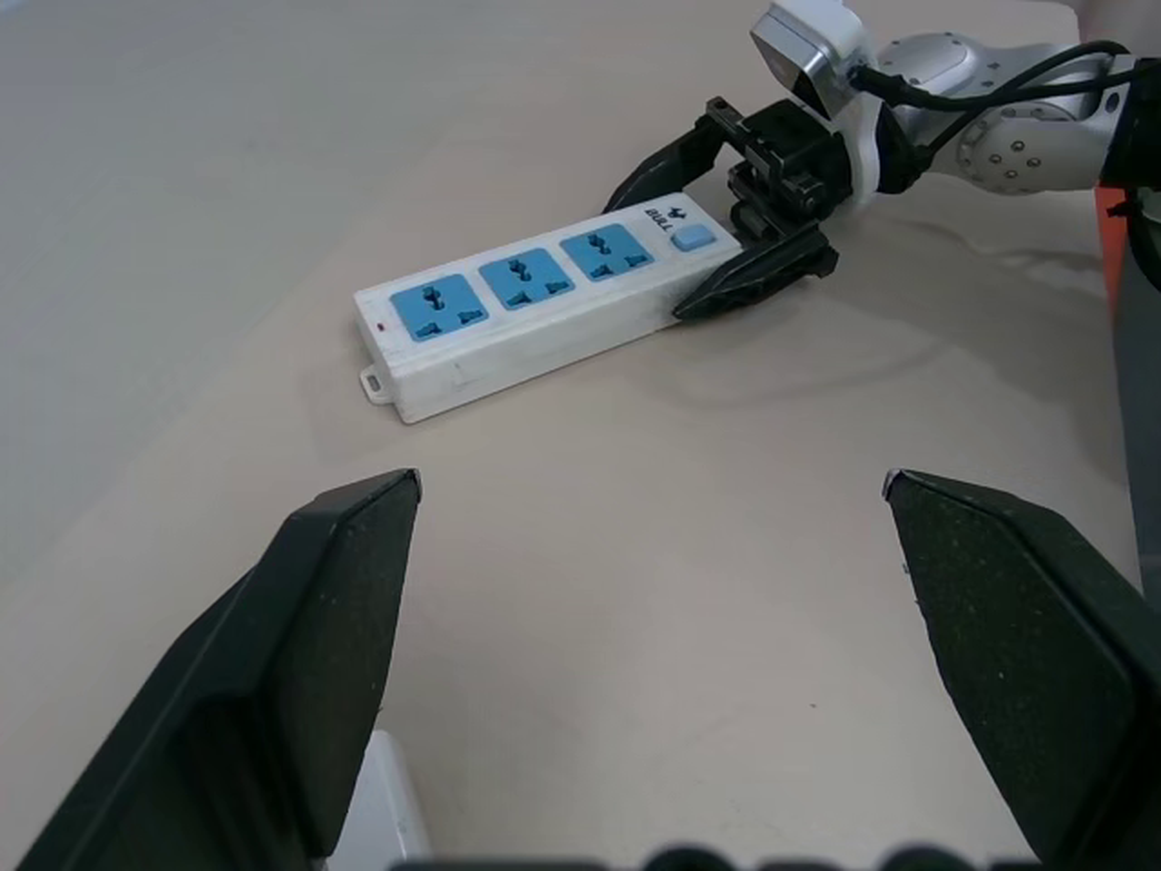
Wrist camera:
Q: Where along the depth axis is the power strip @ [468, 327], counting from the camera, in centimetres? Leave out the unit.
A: 30.3
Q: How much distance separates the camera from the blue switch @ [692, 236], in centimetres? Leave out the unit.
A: 33.9
